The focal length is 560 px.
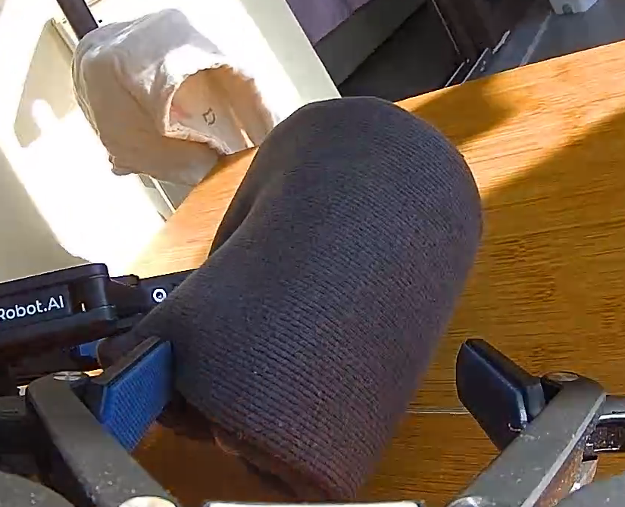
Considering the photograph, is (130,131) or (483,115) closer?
(483,115)

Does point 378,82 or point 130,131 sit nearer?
point 130,131

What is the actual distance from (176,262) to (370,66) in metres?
1.849

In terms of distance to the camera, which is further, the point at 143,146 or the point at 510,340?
the point at 143,146

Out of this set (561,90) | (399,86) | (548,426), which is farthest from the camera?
(399,86)

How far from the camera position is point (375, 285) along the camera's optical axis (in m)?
0.141

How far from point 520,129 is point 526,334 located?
0.498ft

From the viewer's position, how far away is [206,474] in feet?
0.724

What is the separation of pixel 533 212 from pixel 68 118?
2.055ft

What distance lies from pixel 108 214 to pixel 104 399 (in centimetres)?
68.0

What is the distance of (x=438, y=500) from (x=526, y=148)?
7.75 inches

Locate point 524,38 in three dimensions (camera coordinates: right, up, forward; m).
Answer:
(0.704, 0.705, 1.671)

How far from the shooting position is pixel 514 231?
0.240 meters

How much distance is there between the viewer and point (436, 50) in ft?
6.162

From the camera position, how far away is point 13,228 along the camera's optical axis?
638 millimetres

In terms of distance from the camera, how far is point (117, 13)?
2.321ft

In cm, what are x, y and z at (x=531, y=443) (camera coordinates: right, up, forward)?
(3.1, -2.8, 7.3)

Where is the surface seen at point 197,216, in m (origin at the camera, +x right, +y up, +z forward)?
(-0.094, 0.030, 0.454)

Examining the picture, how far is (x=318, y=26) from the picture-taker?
6.175ft

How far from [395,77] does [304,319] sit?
1.856 m

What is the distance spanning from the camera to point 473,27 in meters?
1.594

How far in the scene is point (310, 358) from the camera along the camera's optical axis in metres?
0.132

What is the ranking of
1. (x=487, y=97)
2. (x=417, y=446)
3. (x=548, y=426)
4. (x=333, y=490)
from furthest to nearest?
(x=487, y=97)
(x=417, y=446)
(x=333, y=490)
(x=548, y=426)
